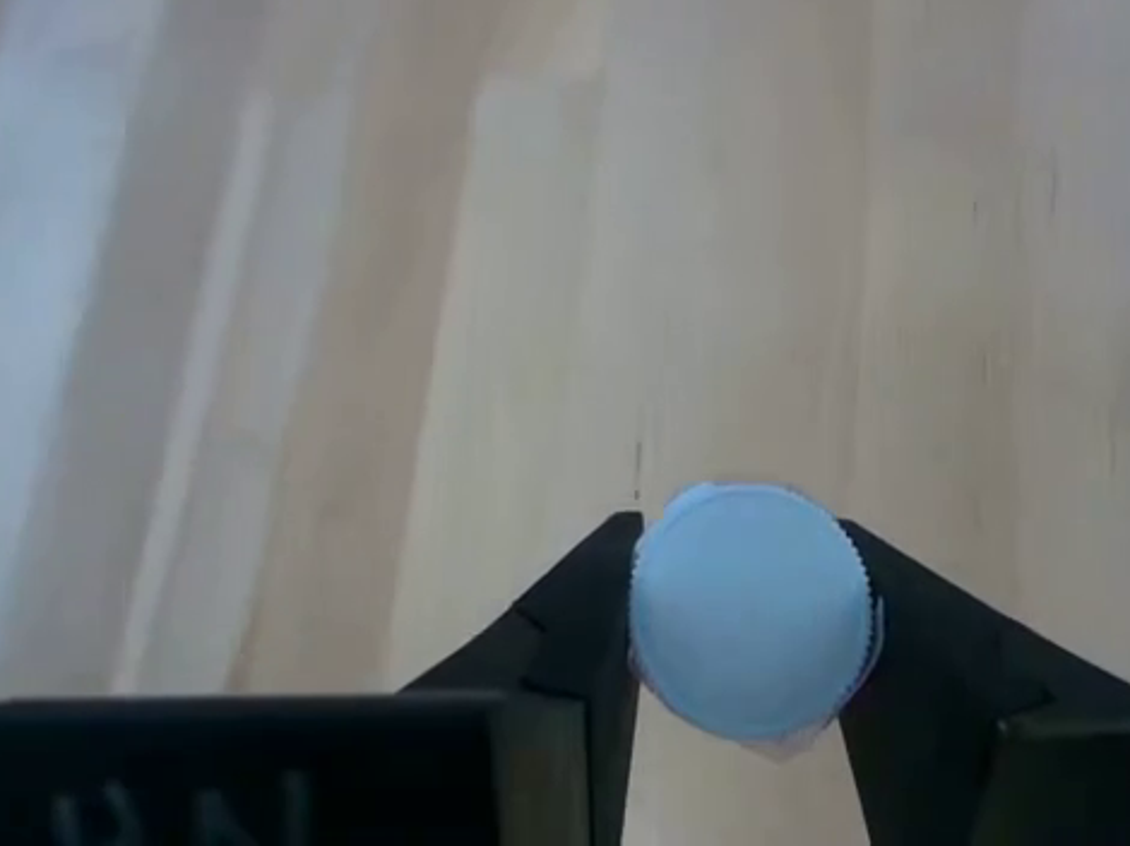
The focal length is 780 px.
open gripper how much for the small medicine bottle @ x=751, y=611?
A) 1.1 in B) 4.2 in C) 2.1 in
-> A) 1.1 in
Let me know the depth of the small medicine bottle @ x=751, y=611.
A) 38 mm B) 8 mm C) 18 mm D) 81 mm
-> D) 81 mm
